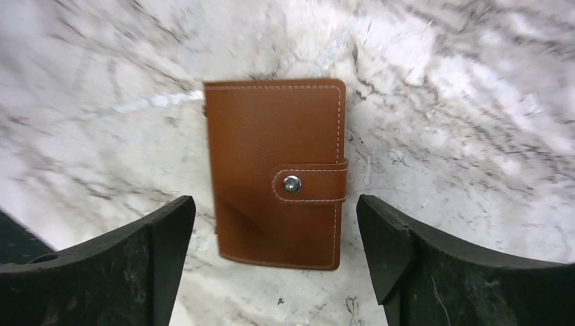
Compute the distance from the fingertips to the card holder at (278, 162). Use mm.
20
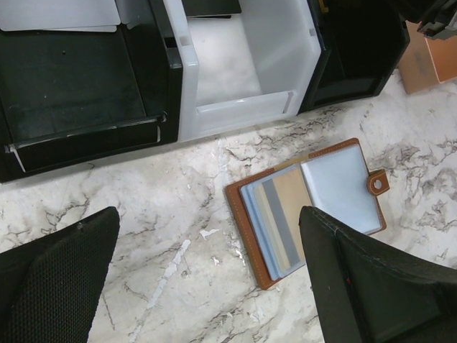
Compute the distance from the fingertips to the card holder at (376, 185). Use mm.
225
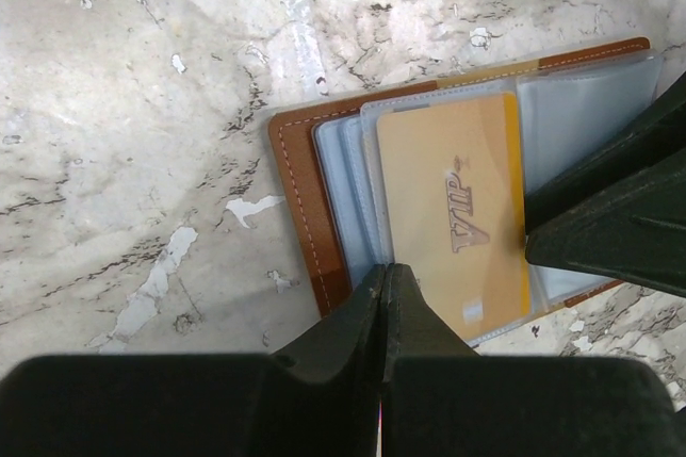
Compute the distance from the fingertips to the gold credit card at (451, 146). Use mm.
46
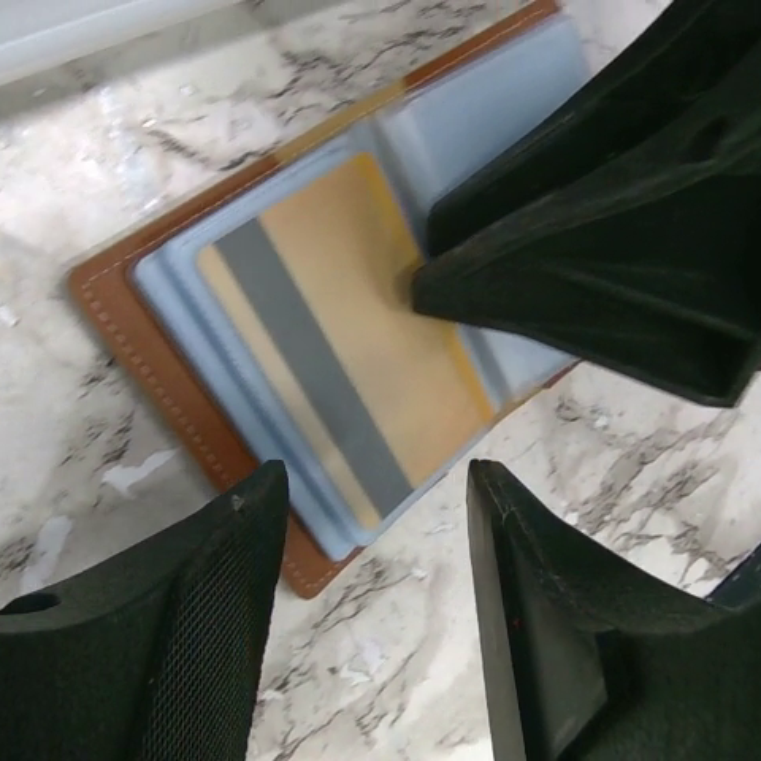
Compute the distance from the fingertips to the brown card holder at (103, 289). Use mm.
72
